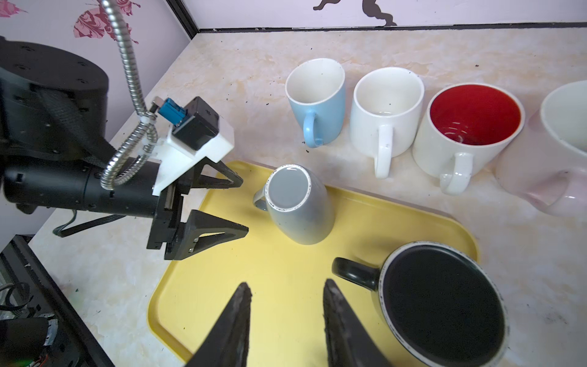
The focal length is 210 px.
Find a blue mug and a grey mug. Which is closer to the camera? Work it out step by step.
Blue mug: pixel (315, 83), depth ≈ 32.0 cm
Grey mug: pixel (294, 198), depth ≈ 21.8 cm
Comparison: 21.8 < 32.0
Closer to the camera: grey mug
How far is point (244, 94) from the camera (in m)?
0.48
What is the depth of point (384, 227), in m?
0.27
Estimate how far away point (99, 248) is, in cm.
40.4
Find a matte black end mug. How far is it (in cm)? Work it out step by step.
Location: (441, 301)
Opposite edges: (393, 333), (470, 258)
Apparent span = √((470 - 393)² + (333 - 258)²) = 107 px
Physical span ≈ 7.9 cm
Distance from the camera = focal length · physical span / apparent span = 210 · 7.9 / 107 = 15.5 cm
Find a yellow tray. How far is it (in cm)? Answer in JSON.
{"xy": [284, 269], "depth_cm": 28.6}
